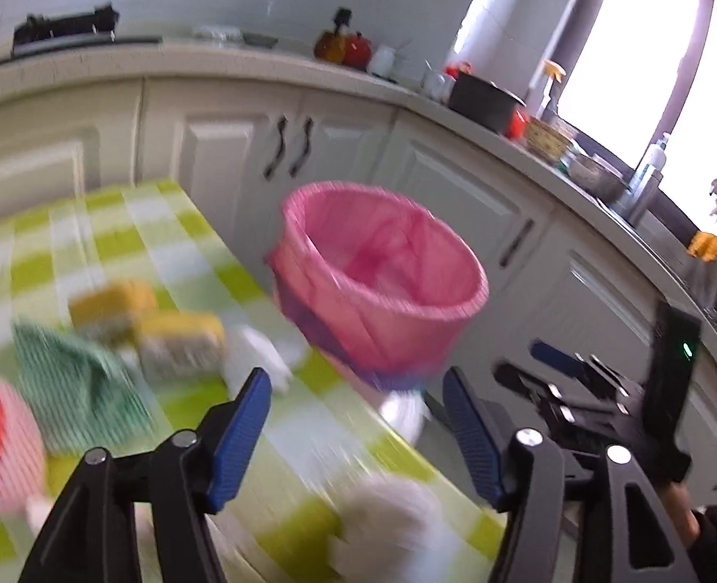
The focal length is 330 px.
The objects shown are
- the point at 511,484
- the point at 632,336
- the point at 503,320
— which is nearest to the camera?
the point at 511,484

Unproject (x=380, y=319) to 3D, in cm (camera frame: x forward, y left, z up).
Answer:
(26.5, -1.8, -2.3)

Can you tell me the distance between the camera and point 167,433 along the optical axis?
0.19 meters

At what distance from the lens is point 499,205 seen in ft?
2.15

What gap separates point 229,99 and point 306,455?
49.4 centimetres

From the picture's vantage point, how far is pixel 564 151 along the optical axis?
716 millimetres

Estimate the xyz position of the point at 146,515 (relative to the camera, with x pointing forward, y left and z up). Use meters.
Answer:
(0.132, 0.126, -0.133)

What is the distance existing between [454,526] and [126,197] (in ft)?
1.70

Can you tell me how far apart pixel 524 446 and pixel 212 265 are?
328 millimetres

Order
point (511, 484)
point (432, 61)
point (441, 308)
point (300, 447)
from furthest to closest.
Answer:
point (432, 61) > point (441, 308) > point (300, 447) > point (511, 484)

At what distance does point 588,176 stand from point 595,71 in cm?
67.0

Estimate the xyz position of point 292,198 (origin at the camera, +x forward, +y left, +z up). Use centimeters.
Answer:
(33.9, 7.0, 10.0)

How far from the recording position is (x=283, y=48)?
83.6 cm

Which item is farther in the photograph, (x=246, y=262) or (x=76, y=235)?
(x=246, y=262)

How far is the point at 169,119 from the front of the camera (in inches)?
14.70

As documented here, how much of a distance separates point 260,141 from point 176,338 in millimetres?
454

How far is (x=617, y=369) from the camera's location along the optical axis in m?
0.55

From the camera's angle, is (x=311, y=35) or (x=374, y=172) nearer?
(x=374, y=172)

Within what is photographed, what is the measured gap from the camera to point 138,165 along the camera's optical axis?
384 mm

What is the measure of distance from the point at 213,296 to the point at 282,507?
199mm

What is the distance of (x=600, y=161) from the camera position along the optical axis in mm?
858

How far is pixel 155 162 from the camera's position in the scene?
40.3cm

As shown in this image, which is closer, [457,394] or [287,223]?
[457,394]
